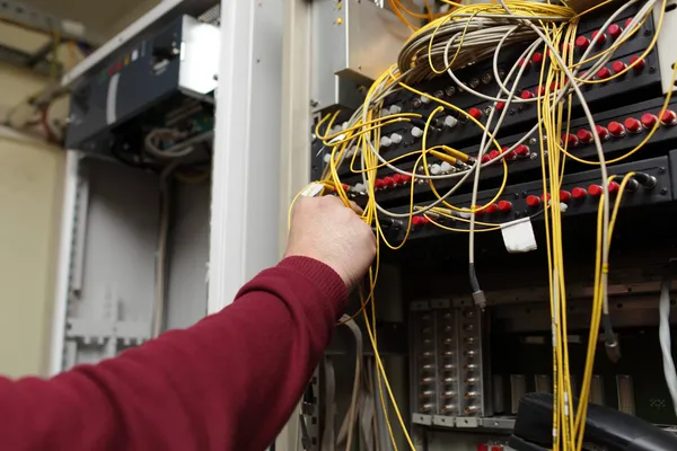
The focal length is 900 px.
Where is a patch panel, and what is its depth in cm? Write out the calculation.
Position in the image: (529, 111)
Edges: (389, 149), (658, 74)
Apparent size = √((658 − 389)² + (149 − 74)²) = 279 px
Real size ≈ 33.0 cm
Distance from the camera = focal length × real size ÷ apparent size = 900 × 33.0 ÷ 279 = 106.5 cm
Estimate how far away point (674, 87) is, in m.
1.01
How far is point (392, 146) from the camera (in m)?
1.20
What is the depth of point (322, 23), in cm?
131.6
